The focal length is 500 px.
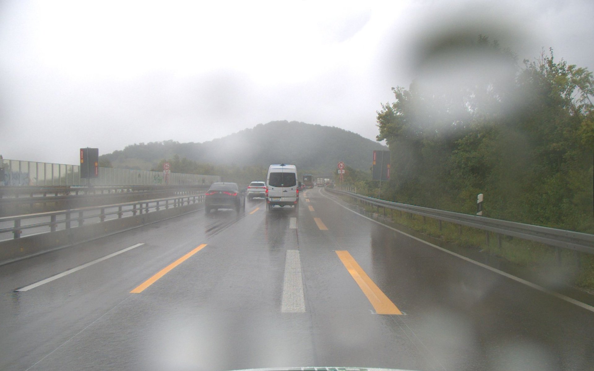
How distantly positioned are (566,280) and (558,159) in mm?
9941

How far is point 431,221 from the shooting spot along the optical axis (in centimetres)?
1861

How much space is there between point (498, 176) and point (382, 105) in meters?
19.9

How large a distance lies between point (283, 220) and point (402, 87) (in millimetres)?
14060

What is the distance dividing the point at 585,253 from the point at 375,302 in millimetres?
4453

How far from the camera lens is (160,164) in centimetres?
5198

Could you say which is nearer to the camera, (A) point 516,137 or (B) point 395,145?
(A) point 516,137

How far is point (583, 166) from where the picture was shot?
15.4 metres

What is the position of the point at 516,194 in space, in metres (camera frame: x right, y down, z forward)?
(8.21, 0.42, 19.09)

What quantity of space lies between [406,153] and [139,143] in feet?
93.5

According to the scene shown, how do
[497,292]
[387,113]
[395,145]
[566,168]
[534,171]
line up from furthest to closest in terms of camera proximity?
[395,145], [387,113], [534,171], [566,168], [497,292]

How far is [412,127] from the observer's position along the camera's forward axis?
35.3 meters

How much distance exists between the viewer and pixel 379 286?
7.83m

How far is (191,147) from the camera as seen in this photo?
52.6 meters

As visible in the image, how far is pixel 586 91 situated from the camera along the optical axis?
1555cm

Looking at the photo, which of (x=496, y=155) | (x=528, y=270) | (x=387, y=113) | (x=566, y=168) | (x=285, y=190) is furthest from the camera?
(x=387, y=113)

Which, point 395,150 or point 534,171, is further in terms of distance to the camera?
point 395,150

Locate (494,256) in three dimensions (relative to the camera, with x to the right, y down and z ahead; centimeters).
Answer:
(456, 167, 1184)

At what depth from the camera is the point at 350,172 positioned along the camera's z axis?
54.0m

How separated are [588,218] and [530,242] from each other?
265 centimetres

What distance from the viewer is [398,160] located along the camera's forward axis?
39.8 meters

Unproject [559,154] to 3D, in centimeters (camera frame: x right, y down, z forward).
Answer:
(878, -92, 1706)

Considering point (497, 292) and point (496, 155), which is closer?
point (497, 292)
